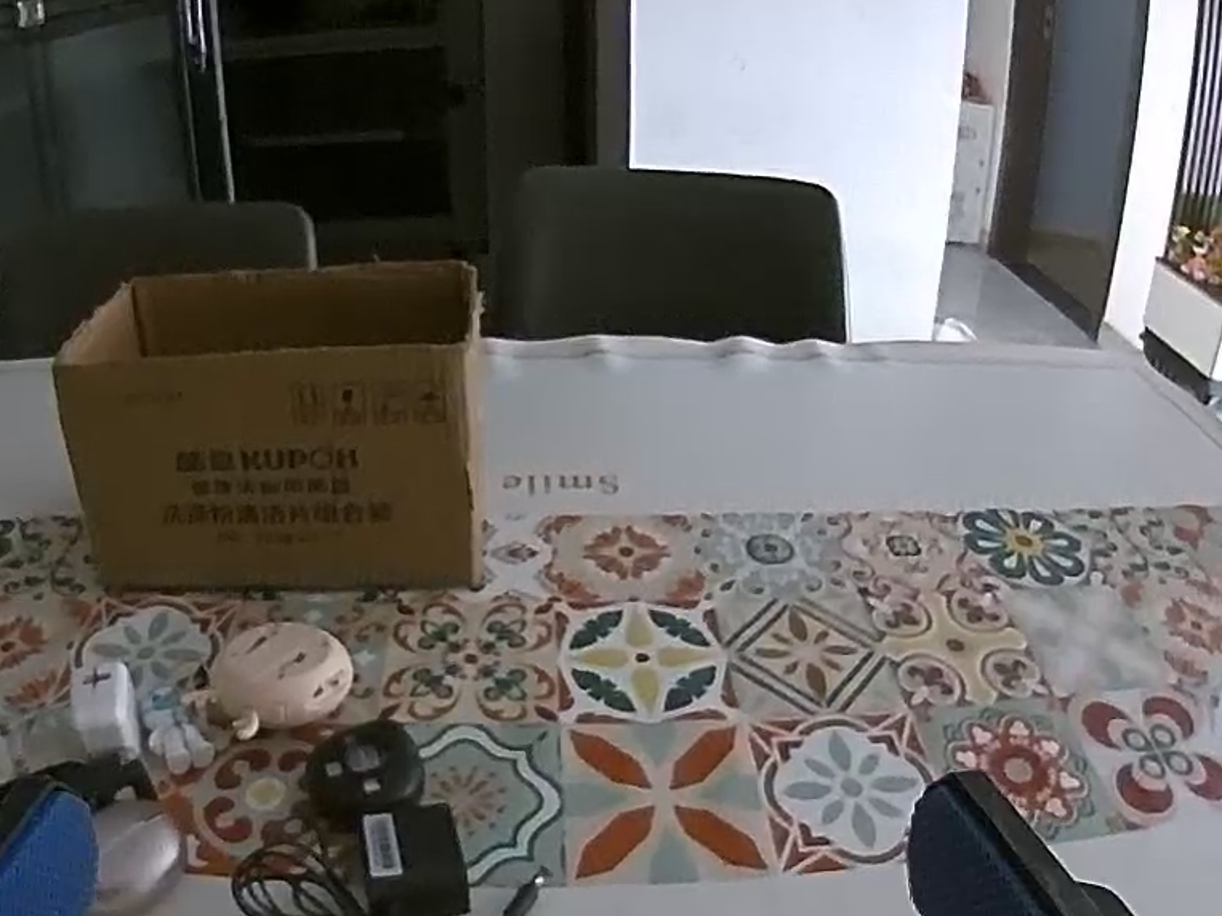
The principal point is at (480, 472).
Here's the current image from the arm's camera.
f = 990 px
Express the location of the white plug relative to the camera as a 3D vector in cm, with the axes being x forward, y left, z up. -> (43.2, 18.4, -9.4)
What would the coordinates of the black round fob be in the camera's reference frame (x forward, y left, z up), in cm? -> (42.4, 6.0, -11.8)
